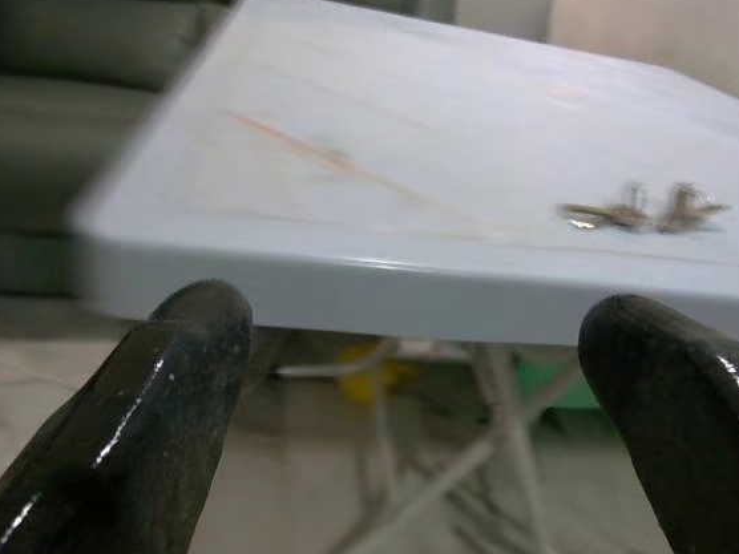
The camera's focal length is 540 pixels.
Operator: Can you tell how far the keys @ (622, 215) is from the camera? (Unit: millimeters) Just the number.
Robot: 324
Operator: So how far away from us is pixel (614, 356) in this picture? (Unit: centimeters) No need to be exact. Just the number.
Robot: 9
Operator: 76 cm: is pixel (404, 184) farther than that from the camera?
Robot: No.
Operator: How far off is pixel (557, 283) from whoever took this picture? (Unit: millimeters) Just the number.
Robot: 255
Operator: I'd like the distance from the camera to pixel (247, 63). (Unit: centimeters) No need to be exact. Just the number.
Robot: 47
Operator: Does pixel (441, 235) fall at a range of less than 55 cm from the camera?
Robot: Yes.
